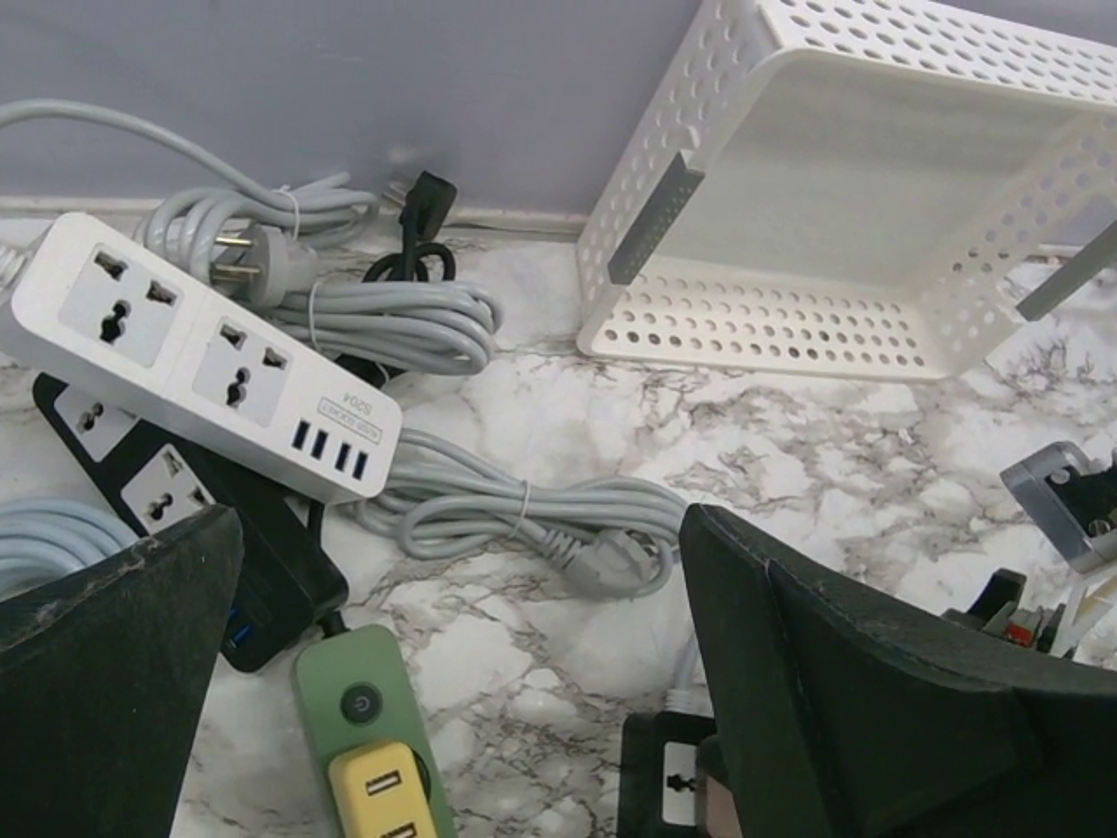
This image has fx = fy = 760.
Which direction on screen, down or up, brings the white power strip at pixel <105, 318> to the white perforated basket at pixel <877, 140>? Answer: up
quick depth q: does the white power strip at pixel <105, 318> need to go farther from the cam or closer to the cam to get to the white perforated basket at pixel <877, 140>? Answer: farther
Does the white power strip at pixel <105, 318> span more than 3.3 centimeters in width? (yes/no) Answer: yes
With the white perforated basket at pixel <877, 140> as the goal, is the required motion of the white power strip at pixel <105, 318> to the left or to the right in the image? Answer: right
